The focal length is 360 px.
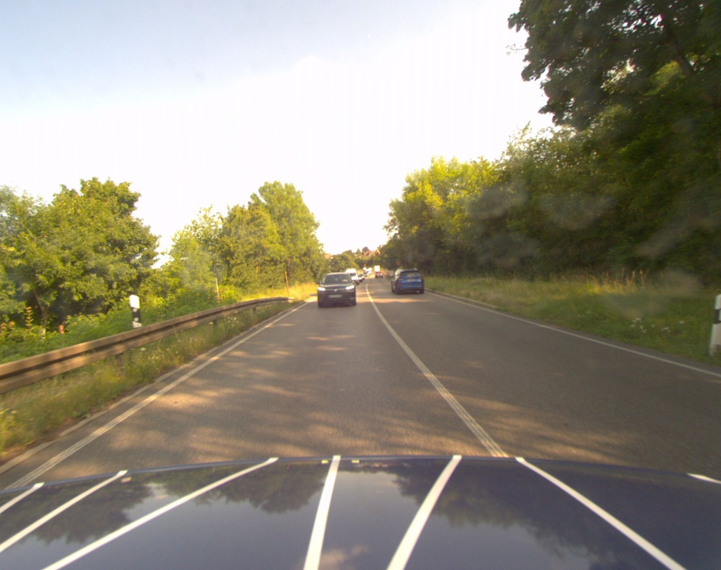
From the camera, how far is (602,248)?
25748 mm

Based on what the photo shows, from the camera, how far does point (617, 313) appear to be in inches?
413

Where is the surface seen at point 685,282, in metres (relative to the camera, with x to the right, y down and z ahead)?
(14.75, -0.13, 17.32)

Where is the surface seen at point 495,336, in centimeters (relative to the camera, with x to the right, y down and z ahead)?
(331, 127, 911)

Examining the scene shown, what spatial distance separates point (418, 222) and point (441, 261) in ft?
35.3

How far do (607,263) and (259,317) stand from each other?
22644 mm

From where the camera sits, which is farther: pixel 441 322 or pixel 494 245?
pixel 494 245

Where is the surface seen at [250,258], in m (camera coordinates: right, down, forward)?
(-11.77, -2.85, 37.01)

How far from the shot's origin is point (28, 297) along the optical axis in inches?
596

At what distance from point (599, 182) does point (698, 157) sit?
27.4 feet

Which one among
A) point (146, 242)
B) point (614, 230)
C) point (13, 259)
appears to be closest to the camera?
point (13, 259)

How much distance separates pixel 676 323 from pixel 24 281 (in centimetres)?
2109

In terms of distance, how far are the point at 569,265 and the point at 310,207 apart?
39627 millimetres

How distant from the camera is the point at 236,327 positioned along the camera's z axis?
902 centimetres

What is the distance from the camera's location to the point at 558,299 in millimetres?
14306

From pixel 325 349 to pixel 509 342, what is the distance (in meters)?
4.20

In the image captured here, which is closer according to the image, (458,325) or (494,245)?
(458,325)

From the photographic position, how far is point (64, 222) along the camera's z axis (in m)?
14.7

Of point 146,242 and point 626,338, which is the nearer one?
point 626,338

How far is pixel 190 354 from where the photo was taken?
6.89 meters

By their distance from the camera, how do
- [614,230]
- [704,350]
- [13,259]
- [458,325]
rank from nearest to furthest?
[704,350] → [458,325] → [13,259] → [614,230]

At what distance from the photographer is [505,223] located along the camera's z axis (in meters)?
31.3

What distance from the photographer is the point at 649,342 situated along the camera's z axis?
7.64 meters
